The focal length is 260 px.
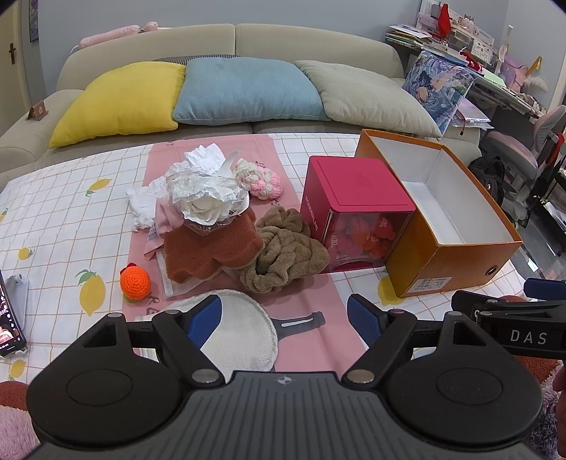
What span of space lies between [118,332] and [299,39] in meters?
1.445

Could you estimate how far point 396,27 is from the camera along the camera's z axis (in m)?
1.144

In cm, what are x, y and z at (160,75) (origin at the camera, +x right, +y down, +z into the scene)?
(-38.1, -50.0, 64.3)

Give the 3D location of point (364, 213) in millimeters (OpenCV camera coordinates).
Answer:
(91, -26, 287)

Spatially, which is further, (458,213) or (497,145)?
(497,145)

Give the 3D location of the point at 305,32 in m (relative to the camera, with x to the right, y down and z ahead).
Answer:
(0.114, -1.055, 1.065)

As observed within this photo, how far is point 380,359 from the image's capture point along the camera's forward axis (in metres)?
0.066

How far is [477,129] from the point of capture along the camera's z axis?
88.6cm

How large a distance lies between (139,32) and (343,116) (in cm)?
120.7

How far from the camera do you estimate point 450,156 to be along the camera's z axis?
1.529 ft

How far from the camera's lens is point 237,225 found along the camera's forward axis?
282 mm

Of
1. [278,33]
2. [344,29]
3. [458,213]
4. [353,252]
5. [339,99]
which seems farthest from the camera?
[344,29]

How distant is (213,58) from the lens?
0.747 meters

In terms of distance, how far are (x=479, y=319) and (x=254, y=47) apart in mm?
1361

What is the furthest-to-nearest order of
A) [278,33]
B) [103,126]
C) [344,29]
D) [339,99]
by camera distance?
1. [344,29]
2. [278,33]
3. [339,99]
4. [103,126]

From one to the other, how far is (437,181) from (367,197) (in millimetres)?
336

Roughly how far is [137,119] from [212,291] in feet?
1.717

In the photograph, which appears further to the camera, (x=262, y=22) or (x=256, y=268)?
(x=262, y=22)

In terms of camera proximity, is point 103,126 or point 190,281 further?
point 103,126

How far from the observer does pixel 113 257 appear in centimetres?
34.0

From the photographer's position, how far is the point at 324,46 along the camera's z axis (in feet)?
3.645

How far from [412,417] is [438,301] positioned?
36.3cm

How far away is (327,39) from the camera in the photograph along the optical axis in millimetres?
1100
